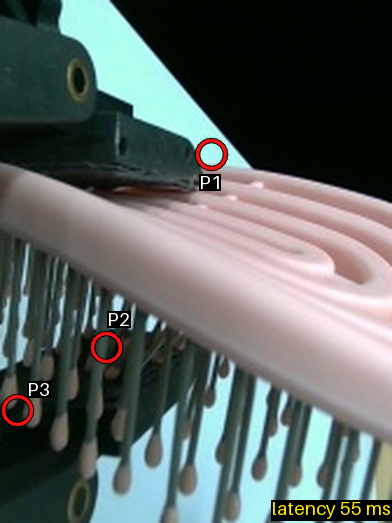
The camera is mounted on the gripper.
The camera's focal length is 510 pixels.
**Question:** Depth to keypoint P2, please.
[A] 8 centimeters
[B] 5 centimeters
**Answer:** [A] 8 centimeters

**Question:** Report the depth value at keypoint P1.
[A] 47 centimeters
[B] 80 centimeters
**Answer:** [A] 47 centimeters

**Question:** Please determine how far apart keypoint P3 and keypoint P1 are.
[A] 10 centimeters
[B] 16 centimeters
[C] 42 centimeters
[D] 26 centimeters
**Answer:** [C] 42 centimeters

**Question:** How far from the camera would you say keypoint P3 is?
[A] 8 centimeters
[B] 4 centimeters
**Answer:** [A] 8 centimeters

